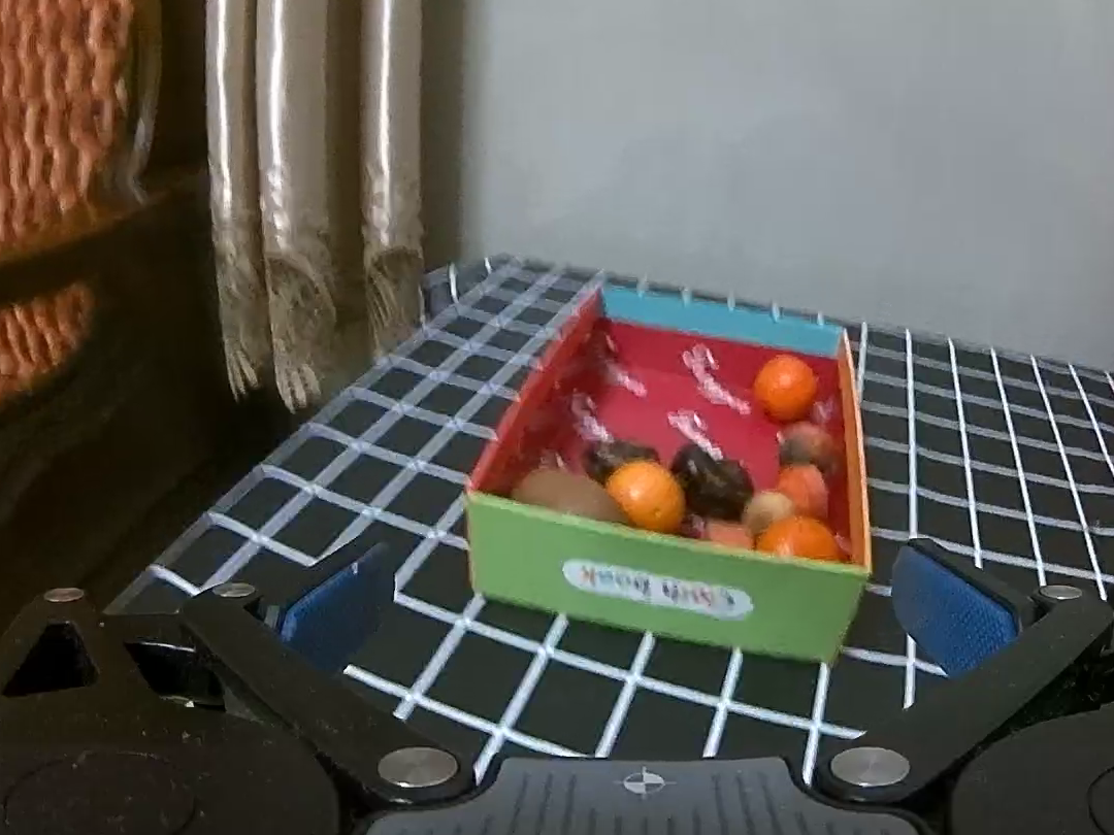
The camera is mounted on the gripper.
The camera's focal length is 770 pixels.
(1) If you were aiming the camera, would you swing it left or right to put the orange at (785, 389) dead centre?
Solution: right
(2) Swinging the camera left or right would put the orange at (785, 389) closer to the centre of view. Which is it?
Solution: right
